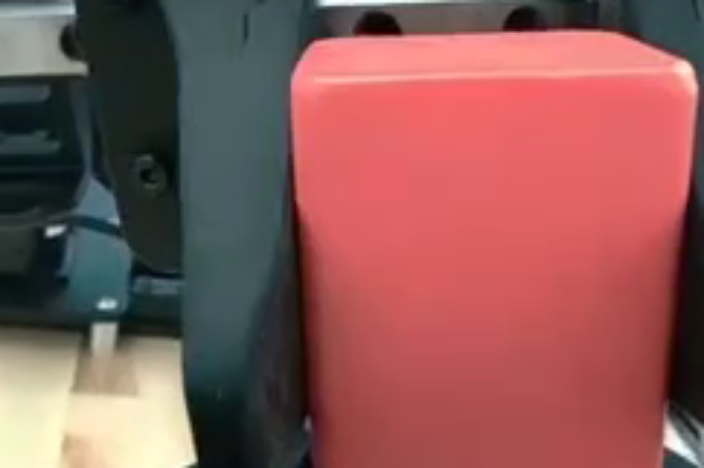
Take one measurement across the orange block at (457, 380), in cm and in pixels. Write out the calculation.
Physical size ~ 3.1 cm
Edge pixels: (309, 380), (667, 380)
Size in pixels = 667 - 309 = 358 px
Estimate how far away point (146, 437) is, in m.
0.423
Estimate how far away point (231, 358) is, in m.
0.069
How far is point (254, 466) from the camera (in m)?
0.072
